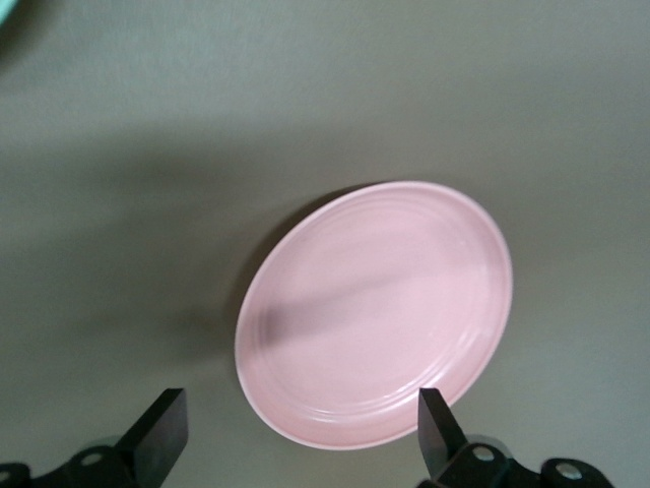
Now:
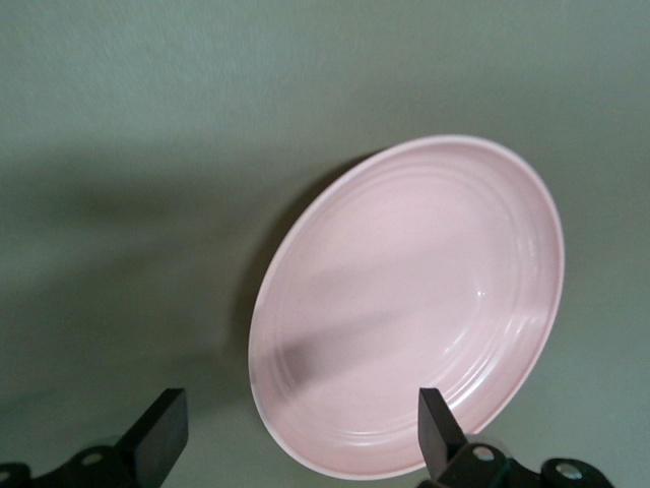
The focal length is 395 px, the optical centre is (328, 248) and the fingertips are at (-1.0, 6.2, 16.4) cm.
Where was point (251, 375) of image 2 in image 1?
[237, 329]
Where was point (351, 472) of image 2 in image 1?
[311, 440]
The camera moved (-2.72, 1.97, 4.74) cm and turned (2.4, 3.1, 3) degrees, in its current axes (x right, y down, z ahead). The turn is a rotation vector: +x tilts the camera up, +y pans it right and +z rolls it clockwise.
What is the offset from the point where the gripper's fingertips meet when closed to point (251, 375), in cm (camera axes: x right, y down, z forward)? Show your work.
Match in image 1: (237, 329)
Lens distortion: small
With the camera's turn undone = (237, 329) rotated by (-2.4, -3.1, -3) degrees = (218, 353)
Parallax in x = 218 - 251 = -33 px
Pixels from centre = 218 - 328 = -110 px
Depth = (focal length * move right - pixels from centre * move ahead) / parallax = (395 * (-2.72) - (-110) * 4.74) / (-33) = (-1074.4 - (-521.4)) / (-33) = -553 / (-33) = 16.8 cm
Right of the camera = (x - centre x) * depth / focal length = (251 - 328) * 16.8 / 395 = -3.3 cm
Down from the camera = (y - centre y) * depth / focal length = (375 - 248) * 16.8 / 395 = 5.4 cm
Offset = (right, down, depth) - fingertips = (-3.3, 5.4, 16.8) - (-1.0, 6.2, 16.4) = (-2.3, -0.8, 0.4) cm
Between the fingers? maybe
